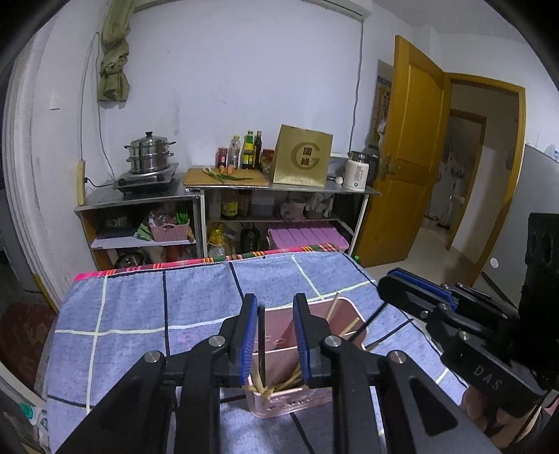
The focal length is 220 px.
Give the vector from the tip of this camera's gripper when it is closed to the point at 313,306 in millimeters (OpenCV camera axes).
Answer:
(46, 43, 133)

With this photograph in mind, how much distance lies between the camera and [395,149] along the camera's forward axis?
1242 millimetres

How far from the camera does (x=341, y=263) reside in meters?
0.577

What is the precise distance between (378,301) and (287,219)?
113.0 cm

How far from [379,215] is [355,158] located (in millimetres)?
535

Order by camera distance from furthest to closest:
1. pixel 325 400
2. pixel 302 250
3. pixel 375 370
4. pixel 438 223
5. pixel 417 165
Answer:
pixel 438 223, pixel 417 165, pixel 302 250, pixel 325 400, pixel 375 370

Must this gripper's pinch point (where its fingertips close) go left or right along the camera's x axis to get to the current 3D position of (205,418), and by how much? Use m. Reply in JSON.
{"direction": "left", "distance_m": 0.020}

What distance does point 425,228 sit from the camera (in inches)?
112.90

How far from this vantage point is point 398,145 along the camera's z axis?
1.225 metres

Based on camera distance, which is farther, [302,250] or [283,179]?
[283,179]

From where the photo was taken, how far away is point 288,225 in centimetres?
158.7

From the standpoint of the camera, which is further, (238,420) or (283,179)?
(283,179)

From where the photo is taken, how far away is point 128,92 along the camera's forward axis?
874mm

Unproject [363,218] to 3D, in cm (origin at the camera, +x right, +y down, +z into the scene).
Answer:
(63.9, -19.6, 149.1)

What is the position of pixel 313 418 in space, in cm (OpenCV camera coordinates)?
(5.3, 25.3, 23.5)

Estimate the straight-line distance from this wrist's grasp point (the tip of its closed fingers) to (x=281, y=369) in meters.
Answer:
0.161

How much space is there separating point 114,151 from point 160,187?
660mm

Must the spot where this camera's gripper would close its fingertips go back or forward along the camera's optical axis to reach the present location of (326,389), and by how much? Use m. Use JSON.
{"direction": "forward", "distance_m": 0.093}

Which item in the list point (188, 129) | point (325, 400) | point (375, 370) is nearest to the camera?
point (375, 370)

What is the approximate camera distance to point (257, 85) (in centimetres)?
114.2

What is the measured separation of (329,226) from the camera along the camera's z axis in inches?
65.24

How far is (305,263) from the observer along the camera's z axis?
1.837 ft

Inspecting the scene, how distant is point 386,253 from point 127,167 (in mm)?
2221

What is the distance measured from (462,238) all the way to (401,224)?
5.101 ft

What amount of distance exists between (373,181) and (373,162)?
124 millimetres

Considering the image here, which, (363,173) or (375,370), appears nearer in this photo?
(375,370)

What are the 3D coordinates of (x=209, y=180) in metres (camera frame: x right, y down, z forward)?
(-0.347, -0.331, 1.027)
